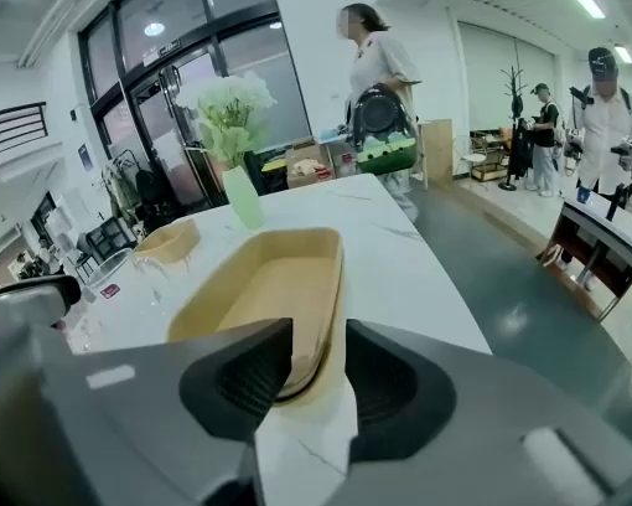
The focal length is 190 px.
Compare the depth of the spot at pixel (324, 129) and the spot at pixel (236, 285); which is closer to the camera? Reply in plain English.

Between the spot at pixel (324, 129) and the spot at pixel (236, 285), the one closer to the camera is the spot at pixel (236, 285).

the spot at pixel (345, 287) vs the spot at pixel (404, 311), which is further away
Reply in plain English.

In terms of distance to the camera, between the spot at pixel (345, 287) and the spot at pixel (404, 311) the larger belongs to the spot at pixel (345, 287).

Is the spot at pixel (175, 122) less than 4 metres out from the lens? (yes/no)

yes

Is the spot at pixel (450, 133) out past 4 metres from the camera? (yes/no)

no

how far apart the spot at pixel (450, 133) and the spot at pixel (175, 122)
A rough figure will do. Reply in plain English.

The distance separating the spot at pixel (450, 133) and the spot at pixel (175, 122) is roughly 4.0 metres.

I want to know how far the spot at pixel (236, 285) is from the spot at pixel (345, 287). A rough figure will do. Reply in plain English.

The Euclidean distance from the spot at pixel (236, 285) to the spot at pixel (345, 287) measures 0.1 metres.

